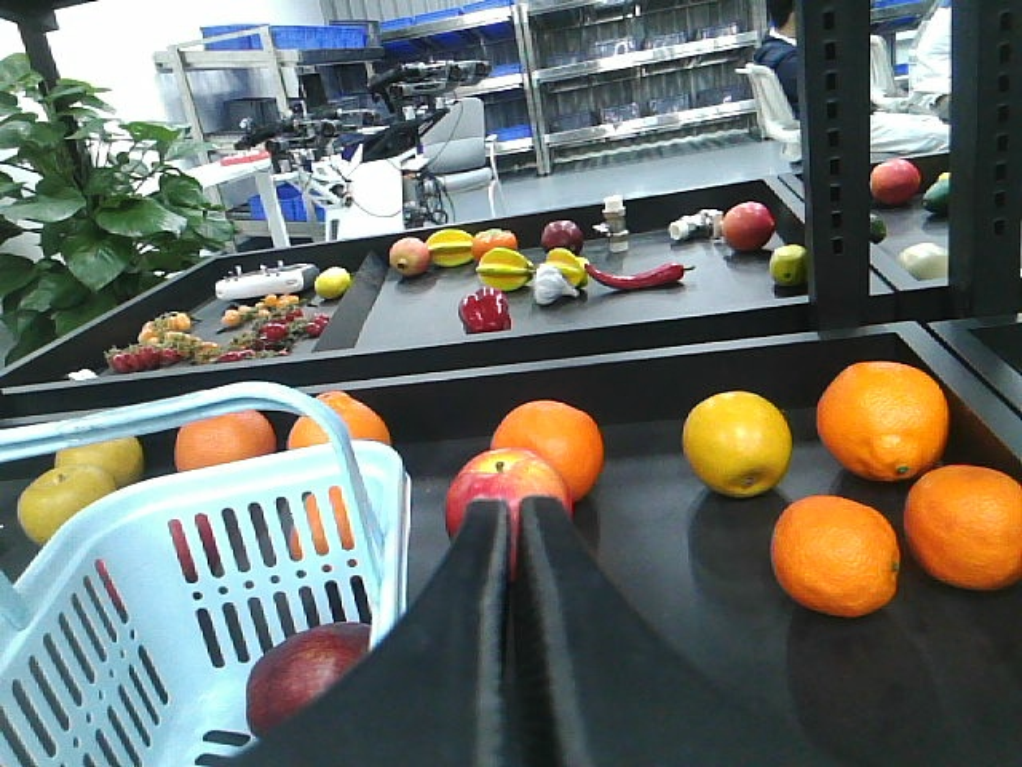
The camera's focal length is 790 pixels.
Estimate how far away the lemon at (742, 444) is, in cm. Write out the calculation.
Real size ≈ 8.1 cm
Opposite edges: (682, 444), (791, 444)
Size in the image = 791 − 682 = 109 px
Distance from the camera = focal length × real size / size in the image = 790 × 8.1 / 109 = 58.7 cm
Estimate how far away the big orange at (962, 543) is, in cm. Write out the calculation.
Real size ≈ 7.3 cm
Opposite edges: (962, 465), (962, 587)
Size in the image = 587 − 465 = 122 px
Distance from the camera = focal length × real size / size in the image = 790 × 7.3 / 122 = 47.3 cm
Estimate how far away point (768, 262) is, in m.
1.218
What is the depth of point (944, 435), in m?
0.595
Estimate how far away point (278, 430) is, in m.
0.845
